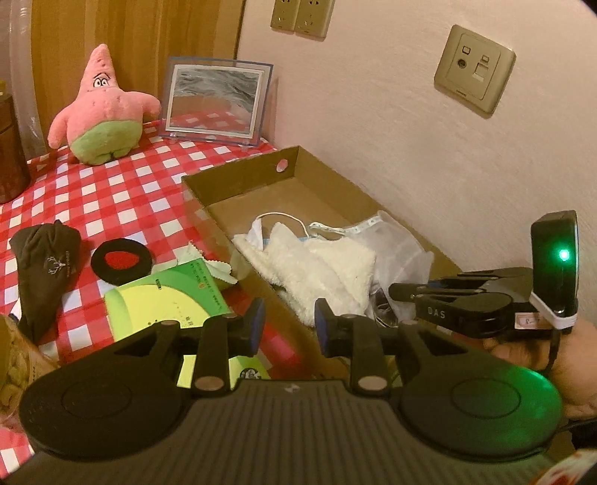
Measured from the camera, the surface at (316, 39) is 16 inches away.
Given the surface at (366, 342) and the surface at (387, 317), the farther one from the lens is the surface at (387, 317).
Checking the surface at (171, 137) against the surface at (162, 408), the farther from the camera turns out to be the surface at (171, 137).
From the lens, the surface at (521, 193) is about 9 inches away.
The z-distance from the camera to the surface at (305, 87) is 18 inches.
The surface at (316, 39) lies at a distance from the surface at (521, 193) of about 16 inches.
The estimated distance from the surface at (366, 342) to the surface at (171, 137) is 23 inches.
